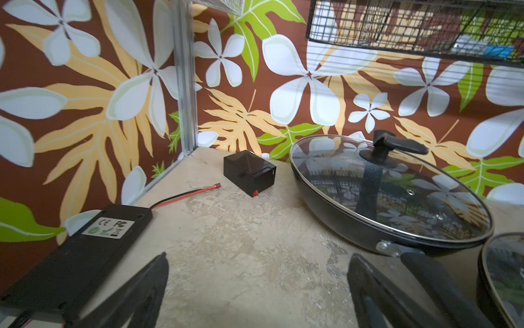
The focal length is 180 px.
distance left right from fingers to the long black pan handle at (430, 272)? 6.1 inches right
Would the hand remain short of the long black pan handle at (430, 272) following a 0.84 inches forward move along its axis? yes
Would the jaws have to travel up or down in the wrist-cam image to be aimed directly at the long black pan handle at (430, 272)? down
